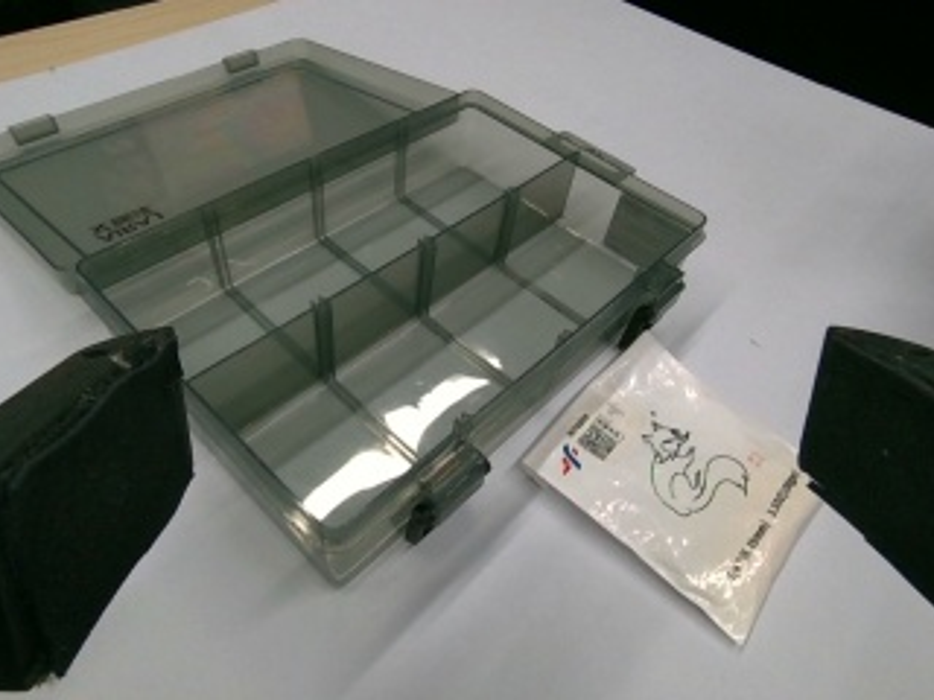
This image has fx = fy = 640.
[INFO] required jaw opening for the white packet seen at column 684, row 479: 8.3 centimetres
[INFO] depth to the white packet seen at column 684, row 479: 21.4 centimetres
